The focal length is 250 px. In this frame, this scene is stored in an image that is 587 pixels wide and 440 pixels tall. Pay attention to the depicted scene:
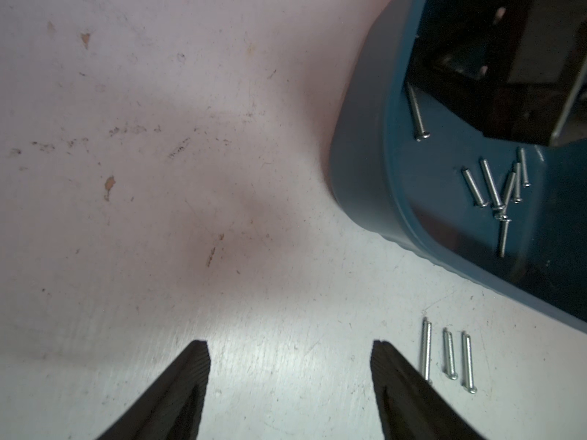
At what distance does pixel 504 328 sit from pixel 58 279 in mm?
328

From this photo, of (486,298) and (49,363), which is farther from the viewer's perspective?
(486,298)

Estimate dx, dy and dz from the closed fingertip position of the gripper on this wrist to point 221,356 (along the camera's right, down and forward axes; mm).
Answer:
(-37, 21, 38)

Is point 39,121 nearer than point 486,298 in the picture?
Yes

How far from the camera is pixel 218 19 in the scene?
5.08 inches

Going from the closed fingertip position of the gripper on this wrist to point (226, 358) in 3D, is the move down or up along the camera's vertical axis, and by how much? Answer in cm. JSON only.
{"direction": "down", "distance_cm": 2.2}

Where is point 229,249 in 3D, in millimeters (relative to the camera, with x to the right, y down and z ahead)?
(-35, 15, 134)

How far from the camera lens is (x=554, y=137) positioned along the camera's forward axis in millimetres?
105

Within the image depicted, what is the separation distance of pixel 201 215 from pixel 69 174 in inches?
2.29

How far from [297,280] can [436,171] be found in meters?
0.132

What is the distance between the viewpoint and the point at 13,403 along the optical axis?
101 mm

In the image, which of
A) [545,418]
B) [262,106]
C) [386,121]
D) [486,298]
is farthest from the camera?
[545,418]

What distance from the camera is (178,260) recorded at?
12.5 cm

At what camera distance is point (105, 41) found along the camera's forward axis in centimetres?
11.0

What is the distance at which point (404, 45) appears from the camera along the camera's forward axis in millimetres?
94

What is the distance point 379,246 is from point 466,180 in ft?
0.319

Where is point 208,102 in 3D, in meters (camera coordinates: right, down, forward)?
(-0.045, -0.058, 0.128)

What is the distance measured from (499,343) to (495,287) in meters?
0.164

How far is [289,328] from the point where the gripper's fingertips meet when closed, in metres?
0.055

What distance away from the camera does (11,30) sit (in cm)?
9.8

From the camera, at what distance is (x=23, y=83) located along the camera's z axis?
10.0 centimetres

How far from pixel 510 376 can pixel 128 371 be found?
1.022 feet

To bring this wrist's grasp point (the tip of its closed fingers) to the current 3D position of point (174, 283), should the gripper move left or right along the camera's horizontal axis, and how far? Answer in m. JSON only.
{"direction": "left", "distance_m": 0.058}

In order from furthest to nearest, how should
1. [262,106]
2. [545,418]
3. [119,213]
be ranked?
1. [545,418]
2. [262,106]
3. [119,213]

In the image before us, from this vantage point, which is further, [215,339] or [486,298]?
[486,298]

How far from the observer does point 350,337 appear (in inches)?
6.55

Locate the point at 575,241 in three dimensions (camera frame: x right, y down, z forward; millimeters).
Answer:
(238, 17, 214)
